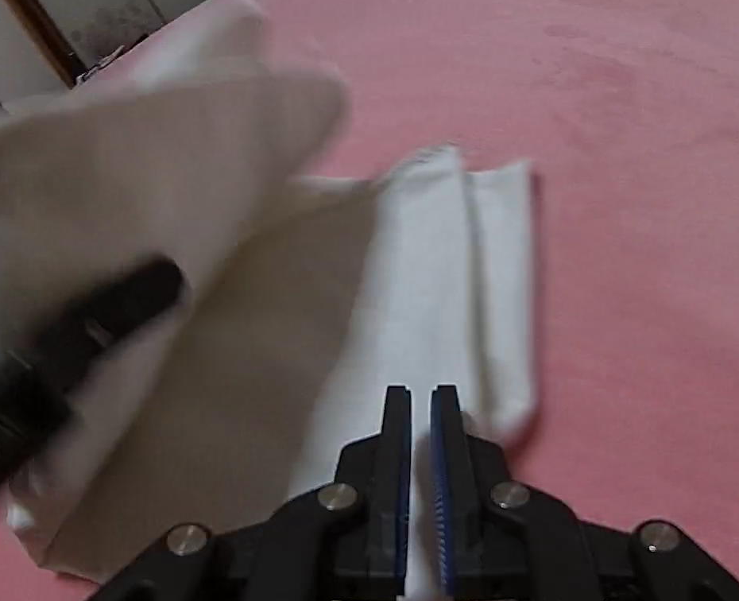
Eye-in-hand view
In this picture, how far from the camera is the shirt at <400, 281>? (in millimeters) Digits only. 197
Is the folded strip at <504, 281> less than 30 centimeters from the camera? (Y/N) Y
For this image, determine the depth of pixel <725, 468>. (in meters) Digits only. 0.112
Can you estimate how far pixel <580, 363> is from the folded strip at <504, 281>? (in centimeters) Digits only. 4.3
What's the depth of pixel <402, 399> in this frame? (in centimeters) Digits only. 11.5
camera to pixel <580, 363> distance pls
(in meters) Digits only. 0.155
